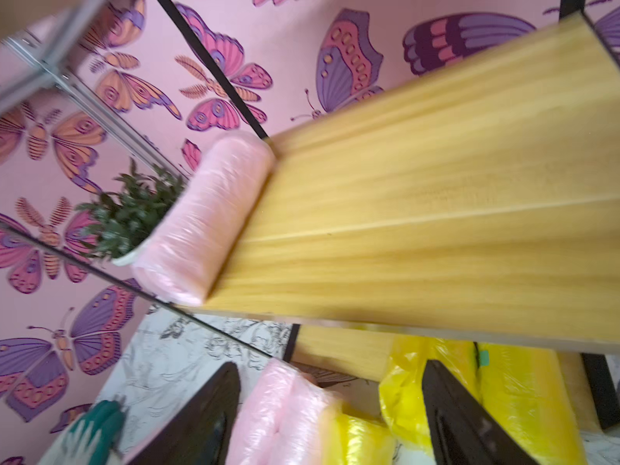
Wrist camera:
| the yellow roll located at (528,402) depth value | 17 cm |
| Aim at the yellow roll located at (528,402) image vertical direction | down |
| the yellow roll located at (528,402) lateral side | right |
